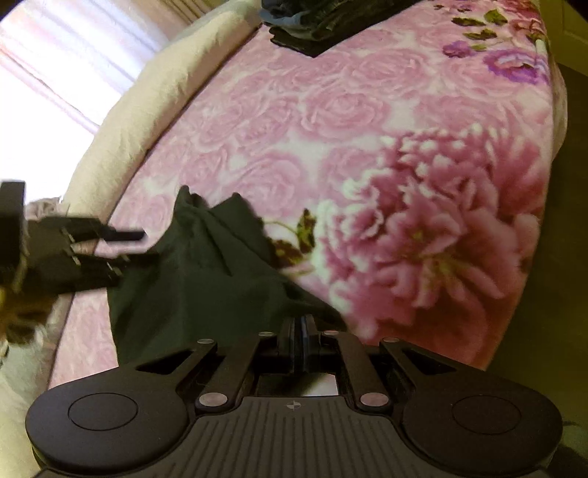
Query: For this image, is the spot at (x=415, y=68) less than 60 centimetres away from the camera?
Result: Yes.
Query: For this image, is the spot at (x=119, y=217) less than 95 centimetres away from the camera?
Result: Yes.
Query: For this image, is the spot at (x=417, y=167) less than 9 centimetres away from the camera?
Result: No.
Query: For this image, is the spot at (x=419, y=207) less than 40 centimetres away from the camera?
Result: Yes.
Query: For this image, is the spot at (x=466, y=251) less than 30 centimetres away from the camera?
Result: Yes.
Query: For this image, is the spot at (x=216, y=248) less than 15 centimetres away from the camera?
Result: No.
